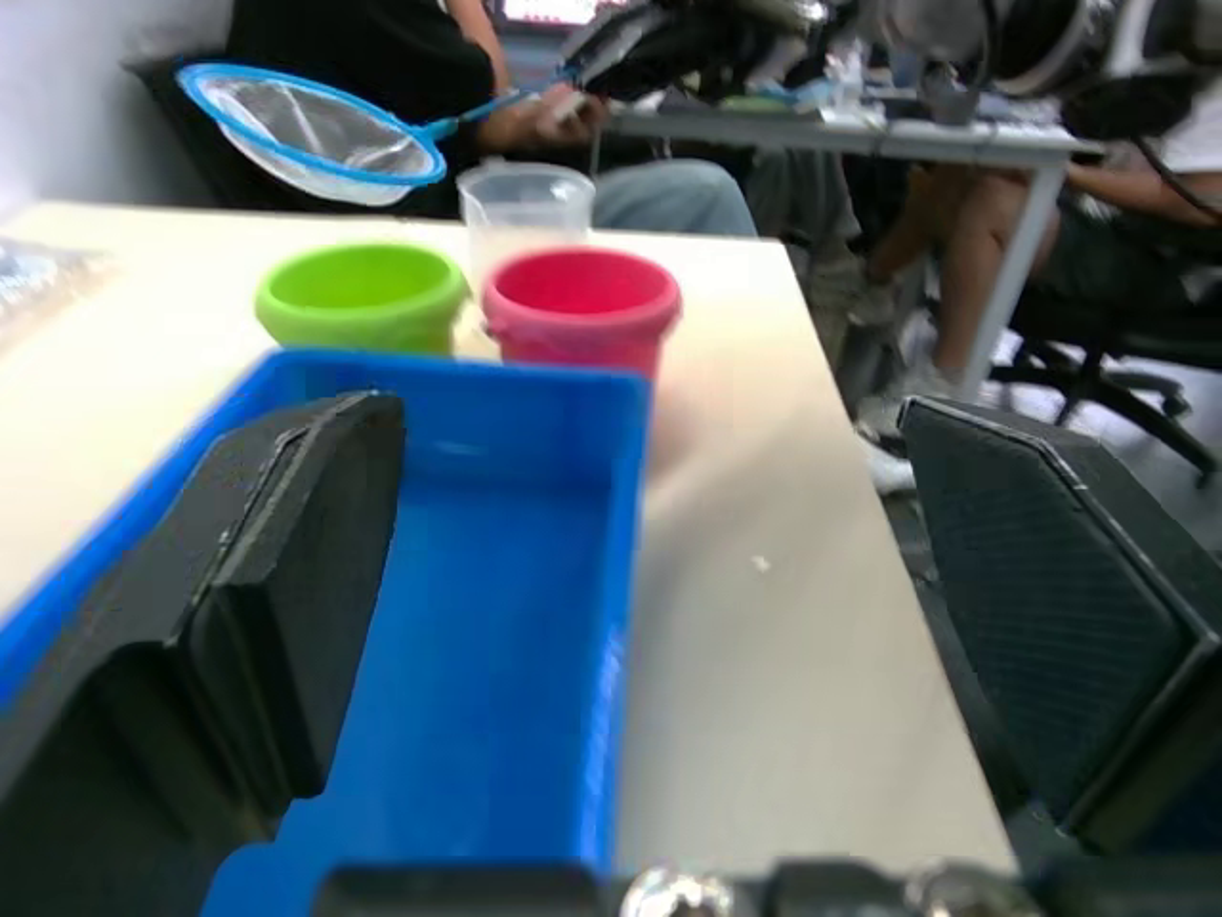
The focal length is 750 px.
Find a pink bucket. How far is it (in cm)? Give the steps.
Location: (617, 325)
Edges: (483, 295), (674, 319)
Apparent size = √((674 - 483)² + (319 - 295)²) = 193 px
Real size ≈ 10.4 cm
Depth = focal length · real size / apparent size = 750 · 10.4 / 193 = 40.4 cm
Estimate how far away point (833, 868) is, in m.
0.049
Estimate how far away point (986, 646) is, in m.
0.080
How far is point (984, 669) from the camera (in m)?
0.081
